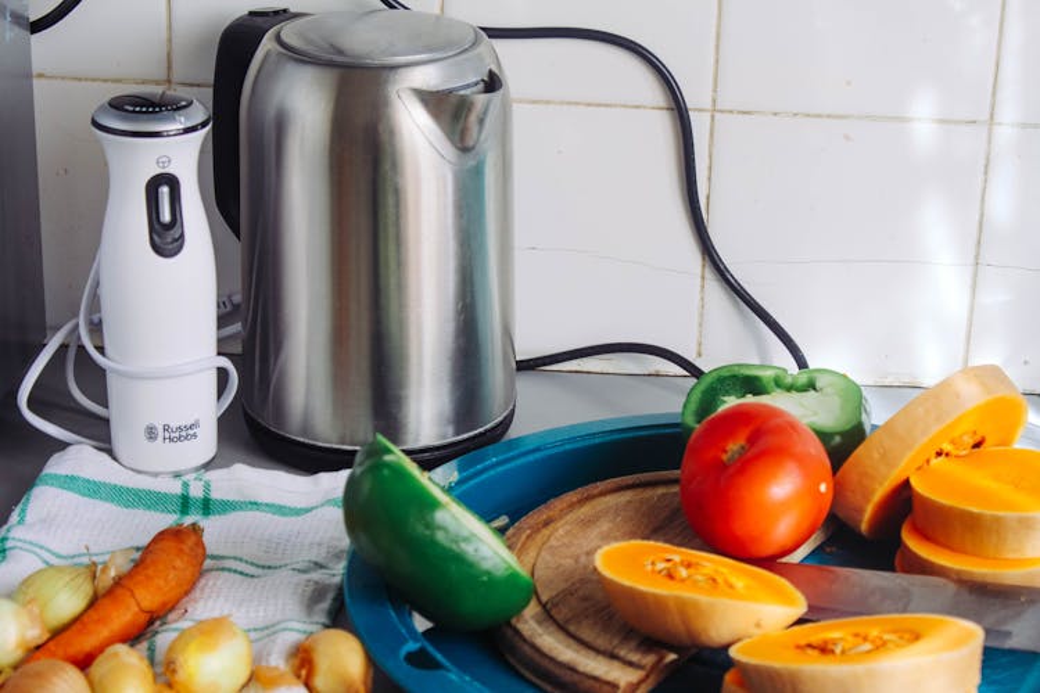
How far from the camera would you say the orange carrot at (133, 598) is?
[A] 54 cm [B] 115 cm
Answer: [B] 115 cm
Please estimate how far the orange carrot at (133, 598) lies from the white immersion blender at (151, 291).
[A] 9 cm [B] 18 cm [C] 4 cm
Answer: [B] 18 cm
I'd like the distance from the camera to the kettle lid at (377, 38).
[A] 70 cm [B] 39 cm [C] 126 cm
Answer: [C] 126 cm
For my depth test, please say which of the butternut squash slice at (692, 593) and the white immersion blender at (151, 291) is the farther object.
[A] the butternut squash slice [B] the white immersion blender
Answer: [B] the white immersion blender
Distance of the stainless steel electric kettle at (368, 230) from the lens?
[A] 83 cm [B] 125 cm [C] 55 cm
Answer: [B] 125 cm
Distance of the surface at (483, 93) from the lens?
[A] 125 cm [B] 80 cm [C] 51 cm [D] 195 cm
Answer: [A] 125 cm
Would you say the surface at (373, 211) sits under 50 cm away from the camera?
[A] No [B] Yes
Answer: [A] No
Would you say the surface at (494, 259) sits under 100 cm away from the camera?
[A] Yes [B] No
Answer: [B] No
